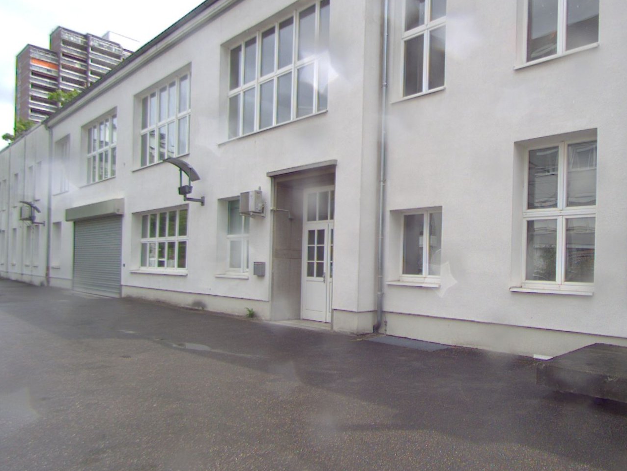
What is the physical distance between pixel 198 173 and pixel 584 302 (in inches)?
455

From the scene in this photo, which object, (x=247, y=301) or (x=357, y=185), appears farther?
(x=247, y=301)

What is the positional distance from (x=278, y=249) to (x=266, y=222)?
0.71 m

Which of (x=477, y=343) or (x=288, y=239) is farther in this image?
(x=288, y=239)

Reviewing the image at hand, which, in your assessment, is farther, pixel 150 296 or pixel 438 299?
pixel 150 296

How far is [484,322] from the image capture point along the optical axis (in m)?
8.06

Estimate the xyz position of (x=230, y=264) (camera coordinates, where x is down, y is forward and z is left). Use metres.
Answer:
(0.82, 14.67, 2.38)

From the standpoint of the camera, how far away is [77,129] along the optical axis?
24855 mm

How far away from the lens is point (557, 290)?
703 cm

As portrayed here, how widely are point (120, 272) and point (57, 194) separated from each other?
9902 mm

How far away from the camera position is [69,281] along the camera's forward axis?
25.5 m

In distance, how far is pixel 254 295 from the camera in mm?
12581

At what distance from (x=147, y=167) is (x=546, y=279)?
14.2 metres

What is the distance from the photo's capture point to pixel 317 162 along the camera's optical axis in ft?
35.2

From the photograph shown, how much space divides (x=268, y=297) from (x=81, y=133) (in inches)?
670

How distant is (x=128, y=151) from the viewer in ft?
64.6

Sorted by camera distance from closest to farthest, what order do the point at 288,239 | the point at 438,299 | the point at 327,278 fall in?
the point at 438,299
the point at 327,278
the point at 288,239

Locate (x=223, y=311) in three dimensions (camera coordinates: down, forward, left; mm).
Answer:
(1972, 13323, 2363)

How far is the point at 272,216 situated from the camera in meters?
12.3

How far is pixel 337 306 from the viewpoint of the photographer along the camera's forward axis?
1018 cm

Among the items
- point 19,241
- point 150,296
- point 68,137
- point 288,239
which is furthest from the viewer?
point 19,241

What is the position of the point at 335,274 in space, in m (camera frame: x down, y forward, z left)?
(0.79, 10.24, -0.49)

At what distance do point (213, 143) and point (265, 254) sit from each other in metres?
4.05
